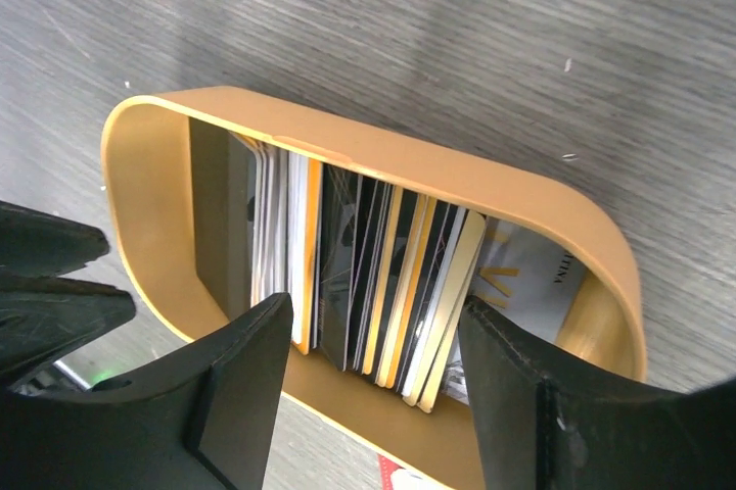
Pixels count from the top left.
(1) Where does the card holder at column 165, row 128 sit, left or right, with respect to the gripper? Answer in JSON.
Solution: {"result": "left"}
(2) The card holder at column 165, row 128 — how far ahead of the fingertips along the approach axis? (Unit: centimetres) Answer in JSON.
Solution: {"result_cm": 6.0}
